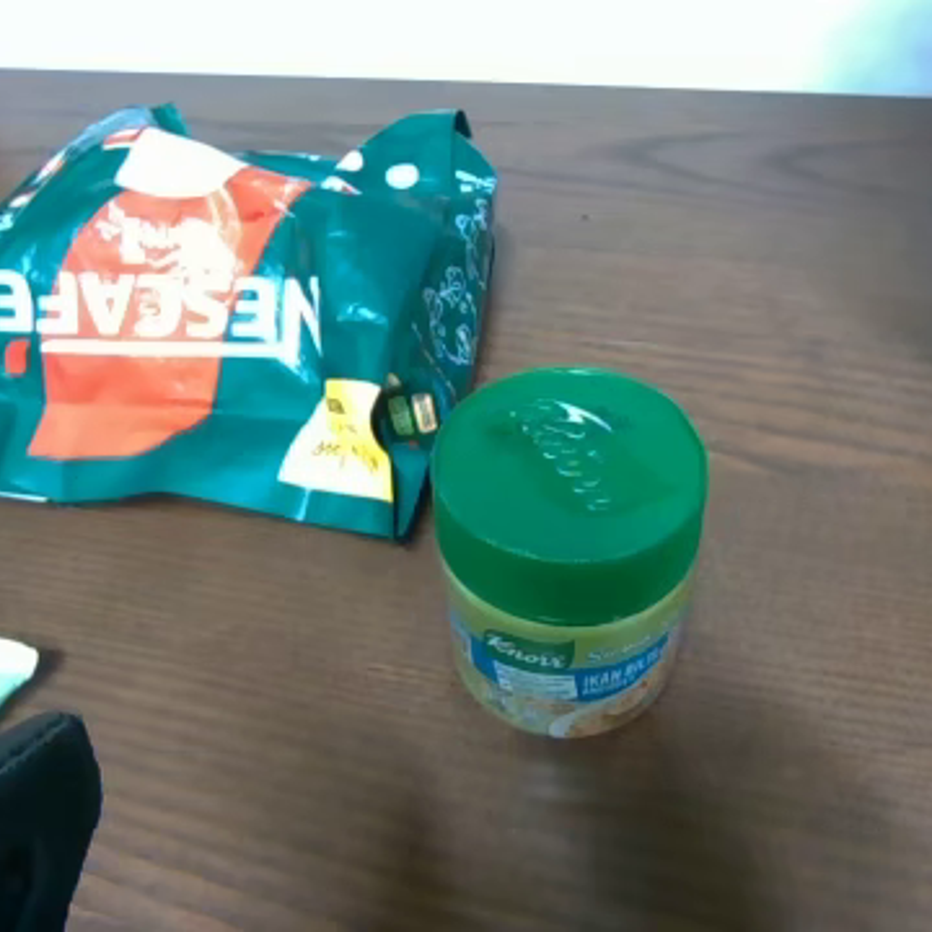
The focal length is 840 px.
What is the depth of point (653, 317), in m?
0.376
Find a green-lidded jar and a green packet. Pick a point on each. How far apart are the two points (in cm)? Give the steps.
Green-lidded jar: at (570, 451), depth ≈ 20.0 cm
Green packet: at (190, 332), depth ≈ 29.1 cm
Offset in the image plane ≈ 13.1 cm
Depth offset = 29.1 − 20.0 = 9.1 cm
Straight-line distance = √(offset in the image plane² + depth offset²) = √(13.1² + 9.1²) = 16.0 cm
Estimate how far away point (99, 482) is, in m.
0.291
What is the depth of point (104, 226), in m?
0.289
